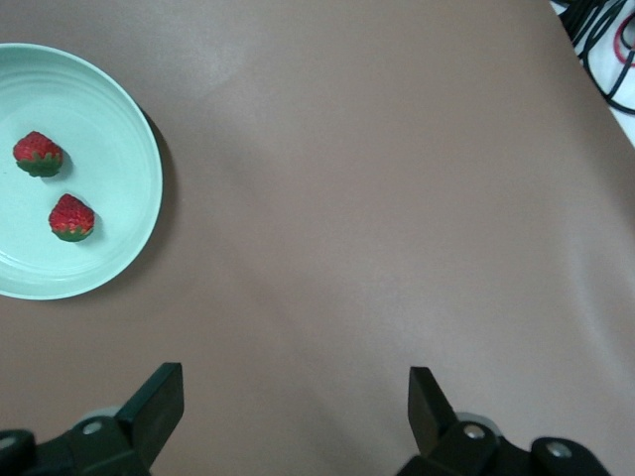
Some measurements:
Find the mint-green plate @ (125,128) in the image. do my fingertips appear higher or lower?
The fingertips are lower in the image.

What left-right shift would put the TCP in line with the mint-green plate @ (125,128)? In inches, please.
6.0 inches left.

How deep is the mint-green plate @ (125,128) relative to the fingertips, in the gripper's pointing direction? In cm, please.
It's 16.7 centimeters.

